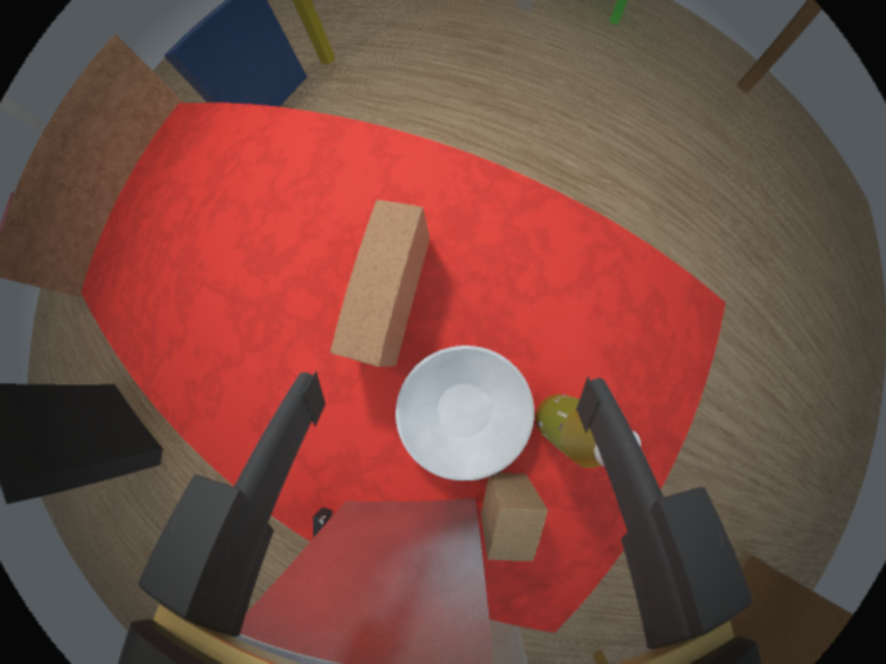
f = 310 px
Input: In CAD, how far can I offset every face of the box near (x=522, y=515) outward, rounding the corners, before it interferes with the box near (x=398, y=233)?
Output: around 15.2 centimetres
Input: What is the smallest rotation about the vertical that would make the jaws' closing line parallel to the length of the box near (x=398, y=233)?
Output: around 77 deg
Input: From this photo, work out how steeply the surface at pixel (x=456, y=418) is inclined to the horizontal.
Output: around 0 deg
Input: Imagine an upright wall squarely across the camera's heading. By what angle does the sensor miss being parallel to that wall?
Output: around 84 deg
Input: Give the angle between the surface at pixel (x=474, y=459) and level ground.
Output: around 40 deg
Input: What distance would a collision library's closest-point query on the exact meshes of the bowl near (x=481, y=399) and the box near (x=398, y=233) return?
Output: around 2.0 centimetres
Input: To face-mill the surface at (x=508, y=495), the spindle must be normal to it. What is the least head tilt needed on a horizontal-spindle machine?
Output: around 0 deg
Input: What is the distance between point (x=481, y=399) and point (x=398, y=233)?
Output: around 18.2 centimetres
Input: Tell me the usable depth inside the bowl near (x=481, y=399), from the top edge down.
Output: around 3.0 centimetres
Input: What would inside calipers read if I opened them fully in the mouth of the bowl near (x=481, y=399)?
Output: around 12.6 centimetres
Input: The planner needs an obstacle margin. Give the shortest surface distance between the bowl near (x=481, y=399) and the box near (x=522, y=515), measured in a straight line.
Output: around 0.8 centimetres
